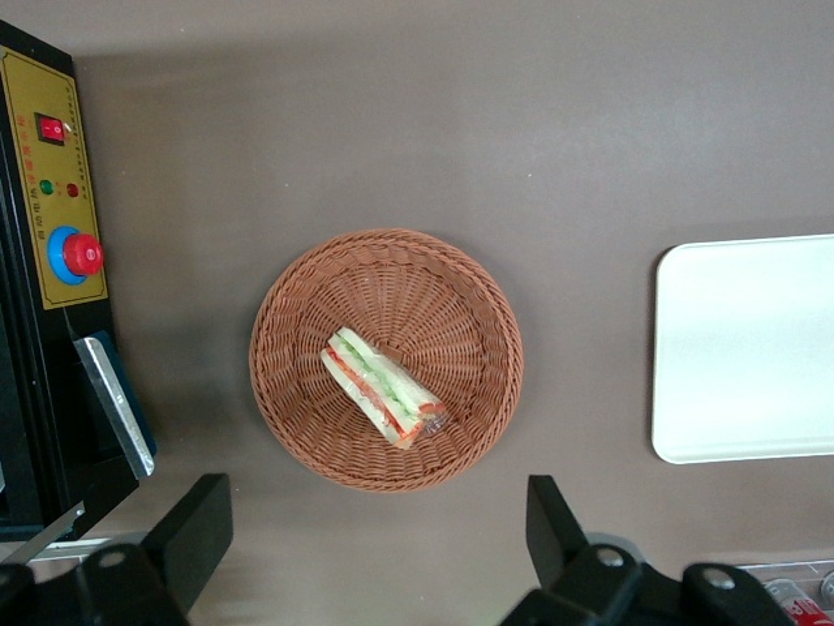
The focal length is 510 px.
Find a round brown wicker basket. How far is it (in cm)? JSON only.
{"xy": [392, 261], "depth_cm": 55.6}
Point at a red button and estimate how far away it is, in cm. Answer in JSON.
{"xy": [85, 254], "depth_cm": 49.6}
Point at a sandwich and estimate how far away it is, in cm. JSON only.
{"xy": [381, 386], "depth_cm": 50.8}
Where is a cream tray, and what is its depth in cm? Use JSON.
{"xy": [749, 354], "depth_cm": 58.7}
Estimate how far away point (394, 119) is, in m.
0.543
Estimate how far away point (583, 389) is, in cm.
60.1
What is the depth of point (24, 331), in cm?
44.3
